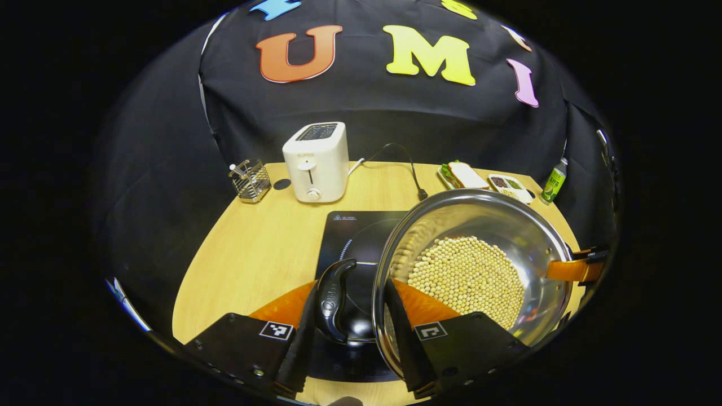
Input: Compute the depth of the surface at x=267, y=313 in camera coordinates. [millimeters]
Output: Estimated at 81 millimeters.
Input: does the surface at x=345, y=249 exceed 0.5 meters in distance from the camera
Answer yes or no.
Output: no
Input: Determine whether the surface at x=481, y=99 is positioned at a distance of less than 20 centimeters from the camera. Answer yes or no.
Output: no
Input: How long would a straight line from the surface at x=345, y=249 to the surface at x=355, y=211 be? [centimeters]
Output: Approximately 9 centimeters.
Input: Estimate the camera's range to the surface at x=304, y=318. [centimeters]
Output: It's about 8 centimeters away.
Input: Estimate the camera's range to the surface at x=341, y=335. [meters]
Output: About 0.10 meters from the camera.
